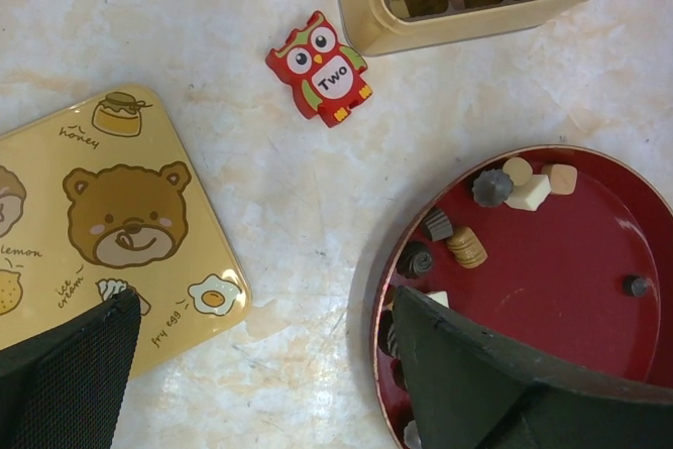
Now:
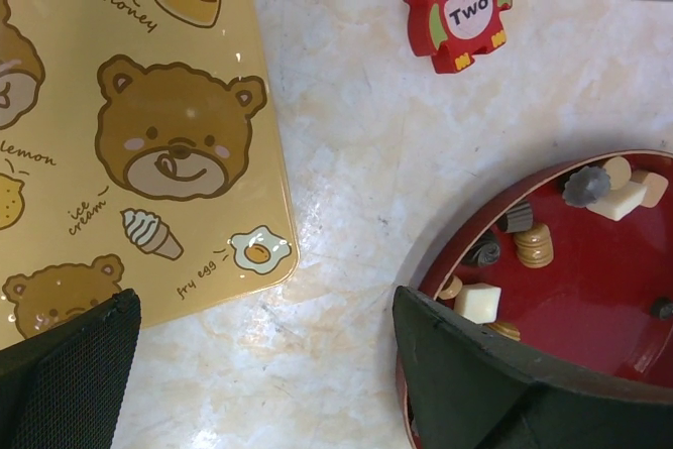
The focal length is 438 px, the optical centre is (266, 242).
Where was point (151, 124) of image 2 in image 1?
[107, 212]
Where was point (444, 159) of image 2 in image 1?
[359, 192]
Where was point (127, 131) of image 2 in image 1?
[90, 221]
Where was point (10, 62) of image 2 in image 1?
[1, 189]
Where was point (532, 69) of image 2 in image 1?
[412, 106]
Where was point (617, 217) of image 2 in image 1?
[532, 207]
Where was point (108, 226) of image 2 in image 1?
[88, 296]
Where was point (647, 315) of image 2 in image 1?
[622, 295]
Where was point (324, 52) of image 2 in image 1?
[232, 133]
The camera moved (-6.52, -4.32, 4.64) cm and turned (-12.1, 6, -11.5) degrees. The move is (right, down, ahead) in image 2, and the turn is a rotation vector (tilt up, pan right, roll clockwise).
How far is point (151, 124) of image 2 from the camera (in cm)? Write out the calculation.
In image 1: (107, 212)
Lens distortion: small
With the camera's turn undone = (107, 212) rotated by (12.1, -6, 11.5) degrees = (64, 73)
Disparity in x = 64 - 151 = -87 px
Pixels from centre = 64 - 266 = -202 px
Depth = (focal length * move right - pixels from centre * move ahead) / disparity = (438 * (-6.52) - (-202) * 4.64) / (-87) = (-2855.76 - (-937.28)) / (-87) = -1918.48 / (-87) = 22.1 cm
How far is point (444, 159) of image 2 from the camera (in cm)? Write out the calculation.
In image 1: (359, 192)
Lens distortion: small
With the camera's turn undone = (359, 192) rotated by (12.1, -6, 11.5) degrees = (333, 113)
Disparity in x = 333 - 444 = -111 px
Pixels from centre = 333 - 266 = 67 px
Depth = (focal length * move right - pixels from centre * move ahead) / disparity = (438 * (-6.52) - 67 * 4.64) / (-111) = (-2855.76 - 310.88) / (-111) = -3166.64 / (-111) = 28.5 cm
